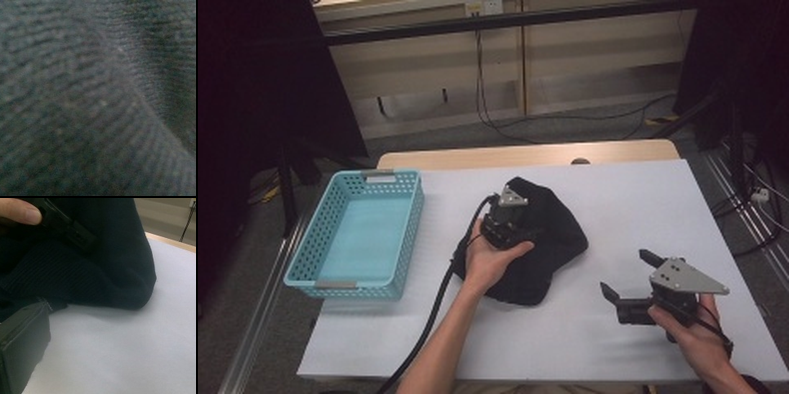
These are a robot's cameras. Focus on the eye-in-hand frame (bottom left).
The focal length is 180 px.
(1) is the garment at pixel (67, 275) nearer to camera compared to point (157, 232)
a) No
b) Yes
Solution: b)
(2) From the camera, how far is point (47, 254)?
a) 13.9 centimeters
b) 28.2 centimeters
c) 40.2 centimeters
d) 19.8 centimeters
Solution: d)
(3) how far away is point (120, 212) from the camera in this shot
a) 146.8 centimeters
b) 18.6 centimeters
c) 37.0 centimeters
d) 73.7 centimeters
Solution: b)
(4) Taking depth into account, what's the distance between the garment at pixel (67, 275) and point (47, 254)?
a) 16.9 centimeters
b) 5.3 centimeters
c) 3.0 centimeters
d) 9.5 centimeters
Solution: c)
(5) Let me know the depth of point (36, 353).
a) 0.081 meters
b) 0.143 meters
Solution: a)
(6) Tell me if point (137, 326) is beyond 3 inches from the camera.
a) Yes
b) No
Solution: a)
